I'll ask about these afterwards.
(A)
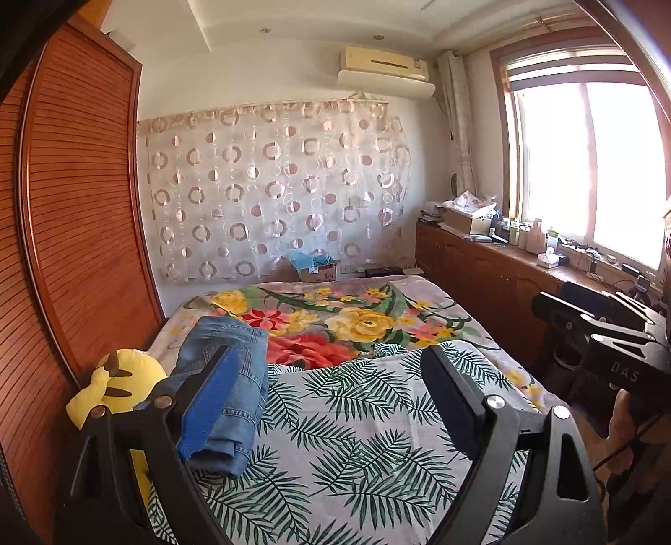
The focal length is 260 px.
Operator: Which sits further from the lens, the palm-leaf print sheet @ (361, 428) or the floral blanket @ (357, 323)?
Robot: the floral blanket
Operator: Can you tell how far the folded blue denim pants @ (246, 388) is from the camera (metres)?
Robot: 0.38 m
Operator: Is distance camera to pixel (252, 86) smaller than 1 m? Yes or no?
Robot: no
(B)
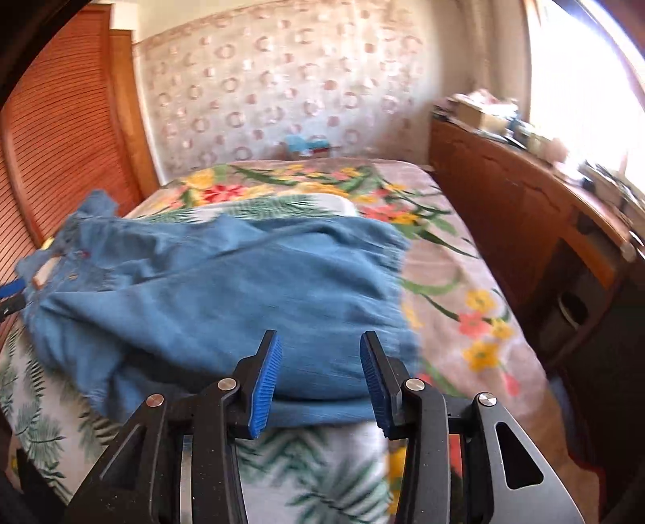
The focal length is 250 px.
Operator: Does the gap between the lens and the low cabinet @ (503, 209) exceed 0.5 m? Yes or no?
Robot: yes
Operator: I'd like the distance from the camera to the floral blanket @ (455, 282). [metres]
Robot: 0.54 m
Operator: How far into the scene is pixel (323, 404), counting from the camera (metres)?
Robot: 0.12 m
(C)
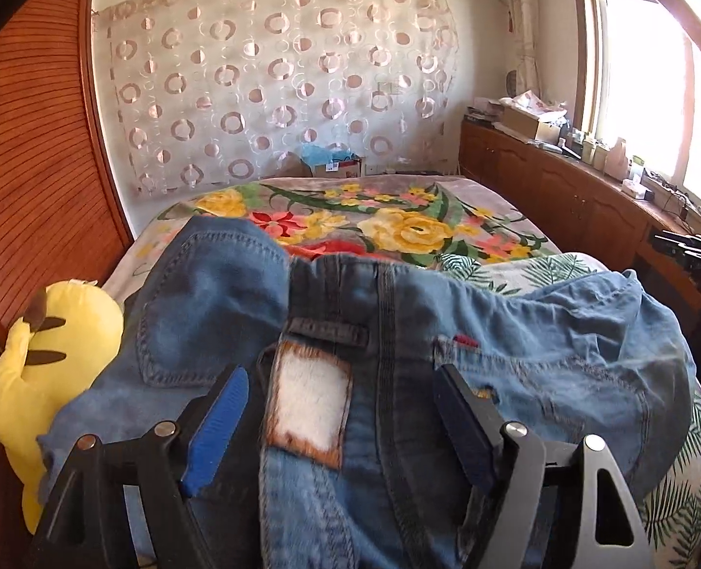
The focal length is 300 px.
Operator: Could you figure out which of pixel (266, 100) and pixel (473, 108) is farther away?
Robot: pixel (473, 108)
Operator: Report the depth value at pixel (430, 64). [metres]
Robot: 1.42 m
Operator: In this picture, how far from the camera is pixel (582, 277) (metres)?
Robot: 0.29 m
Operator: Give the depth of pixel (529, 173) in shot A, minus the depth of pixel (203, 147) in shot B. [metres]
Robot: -0.36 m
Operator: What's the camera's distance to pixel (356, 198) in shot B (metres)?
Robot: 0.87 m
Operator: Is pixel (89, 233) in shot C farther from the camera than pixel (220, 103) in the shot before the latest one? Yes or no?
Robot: no
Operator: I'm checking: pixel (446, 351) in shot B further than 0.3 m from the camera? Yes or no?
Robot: yes
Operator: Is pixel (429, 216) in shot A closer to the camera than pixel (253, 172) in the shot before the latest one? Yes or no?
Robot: no
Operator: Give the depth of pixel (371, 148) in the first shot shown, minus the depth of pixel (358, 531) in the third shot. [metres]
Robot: 1.71 m
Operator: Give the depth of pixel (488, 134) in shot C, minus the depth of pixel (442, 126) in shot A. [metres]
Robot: -0.29 m
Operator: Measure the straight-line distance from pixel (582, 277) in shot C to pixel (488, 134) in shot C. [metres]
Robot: 1.64 m
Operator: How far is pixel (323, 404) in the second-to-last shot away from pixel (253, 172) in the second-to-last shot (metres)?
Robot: 1.21 m
